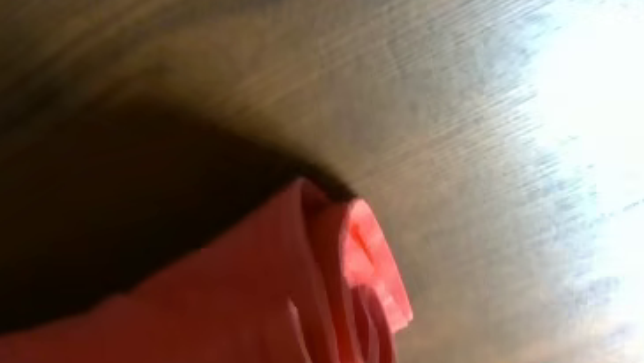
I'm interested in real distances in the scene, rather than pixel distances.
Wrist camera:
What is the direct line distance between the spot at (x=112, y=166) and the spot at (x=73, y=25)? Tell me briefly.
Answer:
About 5.1 centimetres, straight-line.
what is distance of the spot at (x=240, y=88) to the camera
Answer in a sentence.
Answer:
That's 19.3 centimetres.
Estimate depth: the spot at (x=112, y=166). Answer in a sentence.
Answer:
It's 20.4 centimetres away.
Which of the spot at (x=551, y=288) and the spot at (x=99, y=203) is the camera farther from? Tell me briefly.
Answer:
Farther: the spot at (x=551, y=288)
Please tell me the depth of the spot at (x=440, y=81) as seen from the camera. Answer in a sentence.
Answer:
I'd say 20.1 centimetres.
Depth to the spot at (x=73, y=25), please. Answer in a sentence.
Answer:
It's 17.4 centimetres away.
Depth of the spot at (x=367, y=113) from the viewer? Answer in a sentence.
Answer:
It's 20.4 centimetres away.
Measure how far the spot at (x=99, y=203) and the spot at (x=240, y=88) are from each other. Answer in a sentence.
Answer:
They're about 7.1 centimetres apart.
